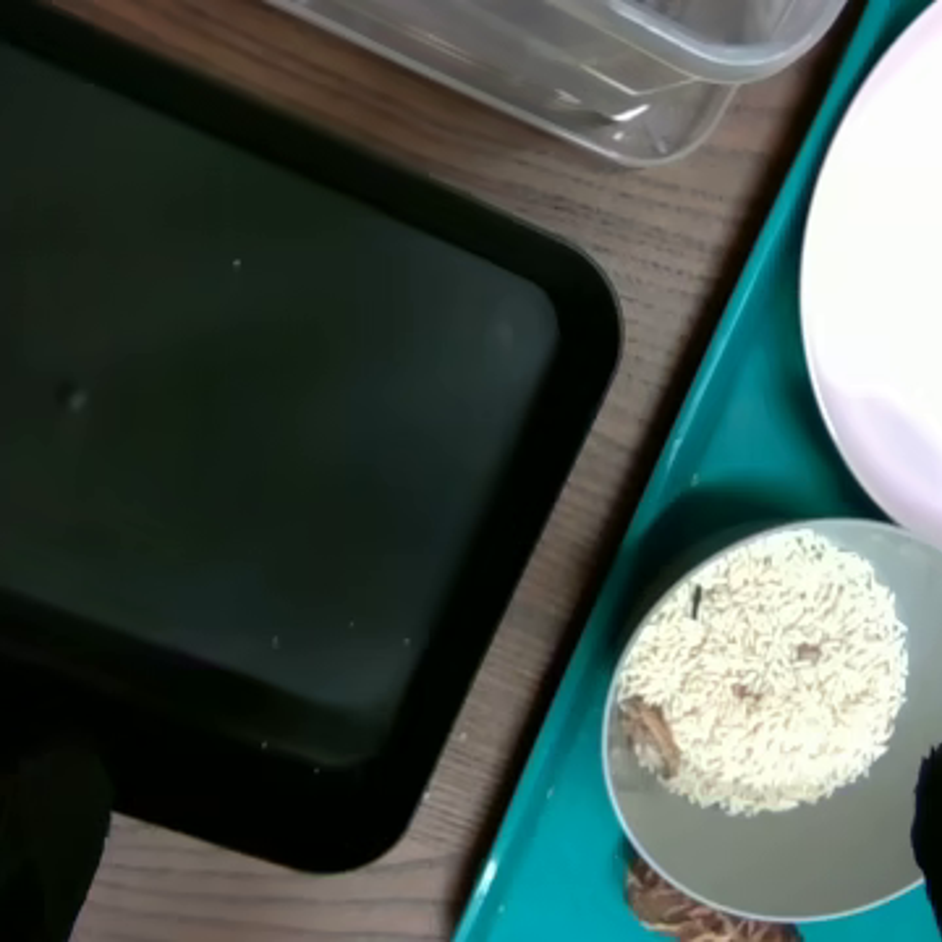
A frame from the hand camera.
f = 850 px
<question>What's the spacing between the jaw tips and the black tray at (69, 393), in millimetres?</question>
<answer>203</answer>
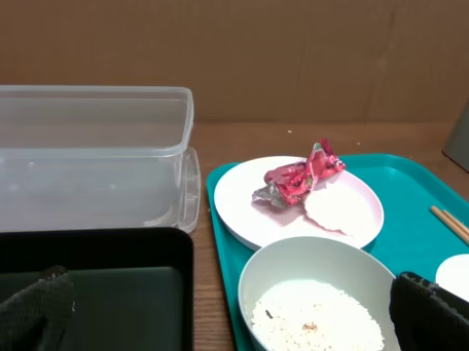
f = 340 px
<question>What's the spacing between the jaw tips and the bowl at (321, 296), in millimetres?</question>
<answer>204</answer>
